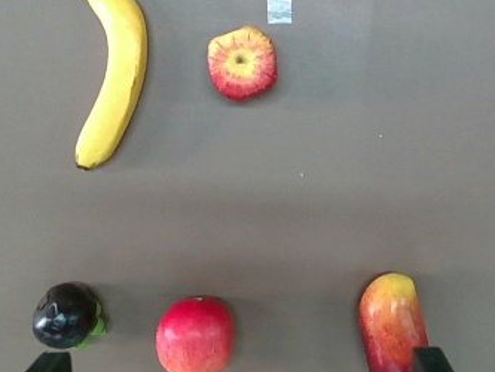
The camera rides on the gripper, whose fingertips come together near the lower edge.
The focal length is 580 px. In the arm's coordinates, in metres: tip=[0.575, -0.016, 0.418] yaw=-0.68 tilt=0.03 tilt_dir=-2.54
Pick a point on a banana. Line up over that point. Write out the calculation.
Banana: pixel (115, 5)
Spot straight below the gripper: (277, 155)
Offset right in the image ≈ -0.148 m
Offset up in the image ≈ 0.149 m
Image right, in the arm's axes = (cos(yaw), sin(yaw)) = (cos(-0.68), sin(-0.68)) = (0.778, -0.629)
Image up, in the arm's axes = (-sin(yaw), cos(yaw)) = (0.629, 0.778)
Move = offset right × image right + offset up × image up = -0.148 × (0.778, -0.629) + 0.149 × (0.629, 0.778) = (-0.021, 0.209) m
New position = tip + move = (0.575, -0.016) + (-0.021, 0.209) = (0.554, 0.193) m
Length of the move = √((-0.021)² + 0.209²) = 0.210 m
Lined up before the move (within 0.02 m)? 0.210 ≥ 0.02, so no
